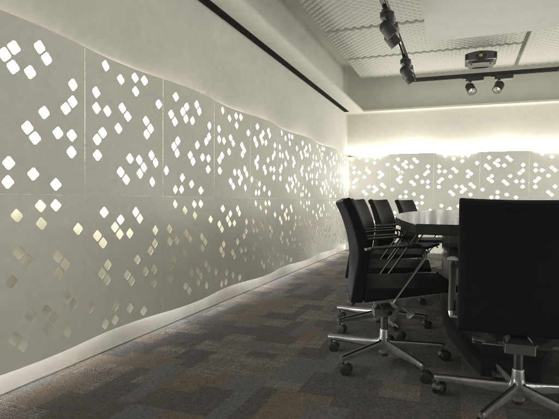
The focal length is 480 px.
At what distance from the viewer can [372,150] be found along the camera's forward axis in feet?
23.5

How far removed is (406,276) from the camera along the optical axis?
2.28m

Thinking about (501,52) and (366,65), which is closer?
(501,52)

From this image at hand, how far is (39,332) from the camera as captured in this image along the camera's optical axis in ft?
6.23

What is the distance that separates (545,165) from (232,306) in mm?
4916

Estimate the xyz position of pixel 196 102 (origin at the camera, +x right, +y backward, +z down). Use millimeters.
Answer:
(-537, -3142, -693)

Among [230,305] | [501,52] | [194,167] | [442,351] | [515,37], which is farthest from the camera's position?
[501,52]

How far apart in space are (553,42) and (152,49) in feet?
15.3

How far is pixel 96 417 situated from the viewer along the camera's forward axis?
1.64 m

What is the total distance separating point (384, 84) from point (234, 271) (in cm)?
457

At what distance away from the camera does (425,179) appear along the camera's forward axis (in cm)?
677

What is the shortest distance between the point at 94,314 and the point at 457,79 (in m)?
6.06

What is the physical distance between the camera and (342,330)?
8.83 feet

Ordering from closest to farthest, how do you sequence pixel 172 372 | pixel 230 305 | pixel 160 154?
1. pixel 172 372
2. pixel 160 154
3. pixel 230 305

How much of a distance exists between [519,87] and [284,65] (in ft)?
12.1

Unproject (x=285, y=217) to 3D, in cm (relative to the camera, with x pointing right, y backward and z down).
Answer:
(6, -477, 8)

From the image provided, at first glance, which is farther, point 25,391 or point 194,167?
point 194,167

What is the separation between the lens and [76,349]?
7.18ft

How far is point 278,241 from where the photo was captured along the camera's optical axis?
4428 millimetres

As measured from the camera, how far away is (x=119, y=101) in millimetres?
2356

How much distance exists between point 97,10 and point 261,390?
1.87m

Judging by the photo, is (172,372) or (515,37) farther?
(515,37)

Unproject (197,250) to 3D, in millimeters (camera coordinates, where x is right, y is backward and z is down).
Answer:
(-519, -3056, 260)
